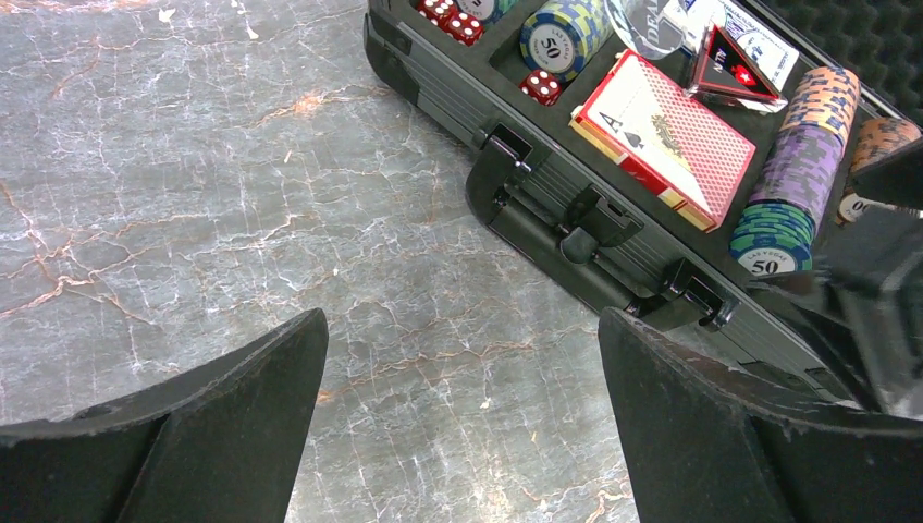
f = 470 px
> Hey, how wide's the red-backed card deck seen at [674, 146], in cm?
~8.9 cm
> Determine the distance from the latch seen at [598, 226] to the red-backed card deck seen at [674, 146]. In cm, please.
~5.9 cm
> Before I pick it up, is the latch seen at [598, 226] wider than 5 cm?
no
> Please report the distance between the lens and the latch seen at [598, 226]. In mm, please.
~234 mm
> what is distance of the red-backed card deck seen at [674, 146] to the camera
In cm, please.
~24.0 cm
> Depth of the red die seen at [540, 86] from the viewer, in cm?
~24.7 cm
